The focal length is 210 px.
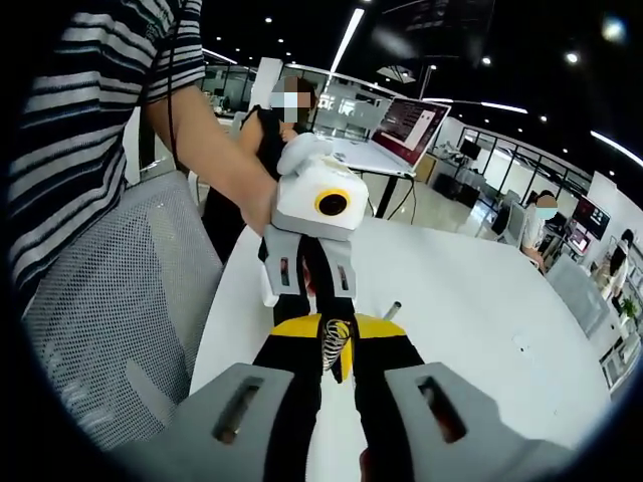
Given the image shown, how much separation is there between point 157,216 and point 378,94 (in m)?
5.75

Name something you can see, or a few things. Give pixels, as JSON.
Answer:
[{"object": "spring", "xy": [336, 346]}, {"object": "mesh chair", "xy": [121, 300]}]

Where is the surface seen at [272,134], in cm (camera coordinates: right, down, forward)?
(-28.1, -47.1, 94.4)

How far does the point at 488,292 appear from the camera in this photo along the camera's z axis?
474mm

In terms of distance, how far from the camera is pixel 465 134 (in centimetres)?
468.3

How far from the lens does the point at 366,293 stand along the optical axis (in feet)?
1.22

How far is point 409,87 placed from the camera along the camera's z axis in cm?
435.6

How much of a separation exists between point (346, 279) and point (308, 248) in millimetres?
46

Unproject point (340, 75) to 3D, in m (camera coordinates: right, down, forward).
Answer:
(0.254, -3.950, 4.419)

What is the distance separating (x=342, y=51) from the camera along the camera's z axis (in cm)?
360.8

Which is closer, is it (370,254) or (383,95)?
(370,254)

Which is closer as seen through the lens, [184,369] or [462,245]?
[184,369]

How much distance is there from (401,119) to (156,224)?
0.81 metres

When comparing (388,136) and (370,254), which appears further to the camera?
(388,136)

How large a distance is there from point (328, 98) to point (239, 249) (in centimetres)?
535.9

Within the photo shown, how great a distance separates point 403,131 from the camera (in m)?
0.68

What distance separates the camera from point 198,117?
0.21 metres

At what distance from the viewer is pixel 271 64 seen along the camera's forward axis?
3622mm
